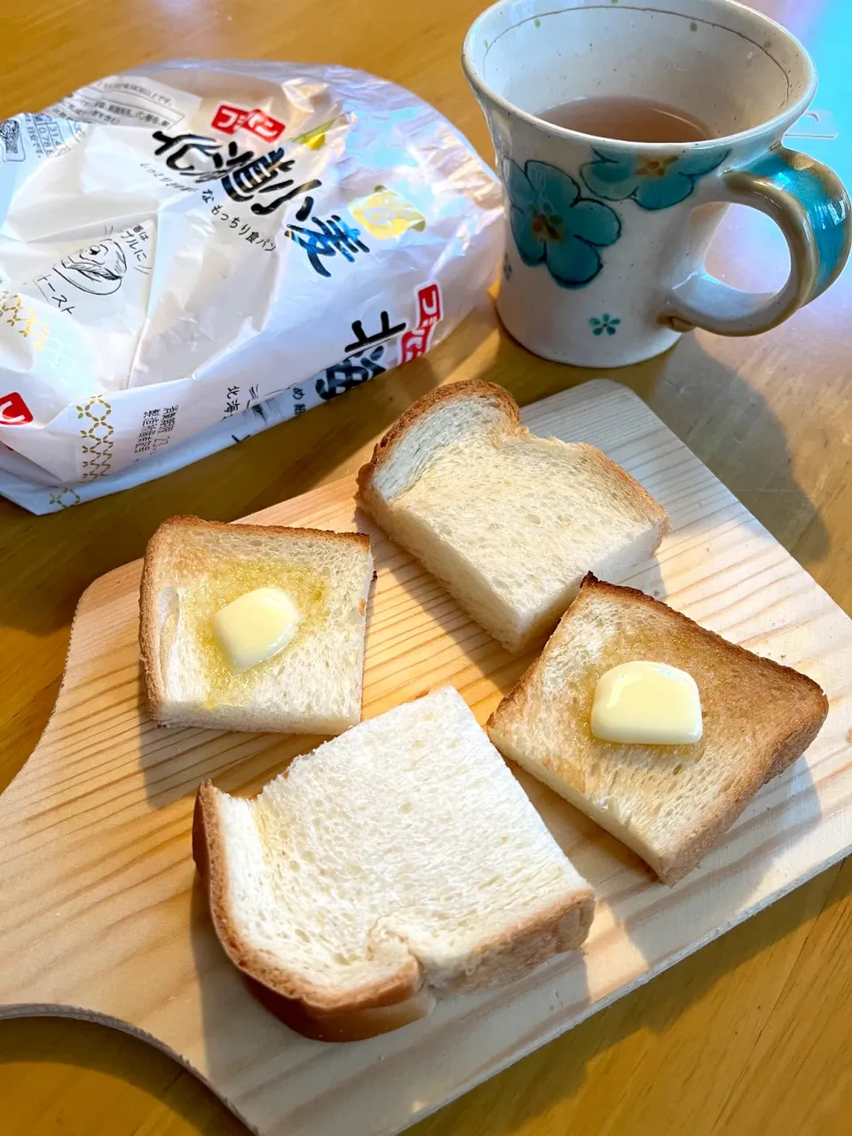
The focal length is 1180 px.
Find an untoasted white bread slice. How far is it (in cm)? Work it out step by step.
Pixel: (388, 873)
Edges: (210, 904), (558, 847)
Span in the image = sqrt((558 - 210)^2 + (904 - 847)^2) = 353 px
True span: about 8.3 cm
Distance from the camera = focal length * true span / span in the image = 1180 * 8.3 / 353 = 27.7 cm
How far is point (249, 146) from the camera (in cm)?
38.9
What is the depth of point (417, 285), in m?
0.371
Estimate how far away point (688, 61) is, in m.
0.353
